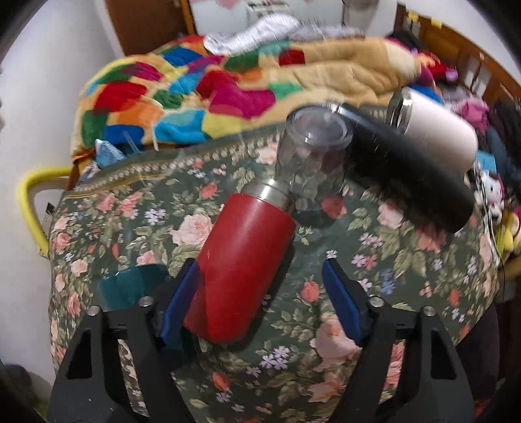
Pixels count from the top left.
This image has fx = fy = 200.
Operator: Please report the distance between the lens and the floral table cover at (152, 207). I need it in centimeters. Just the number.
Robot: 22
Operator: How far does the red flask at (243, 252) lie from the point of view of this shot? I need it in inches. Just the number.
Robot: 5
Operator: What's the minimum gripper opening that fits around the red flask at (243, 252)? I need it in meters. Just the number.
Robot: 0.06
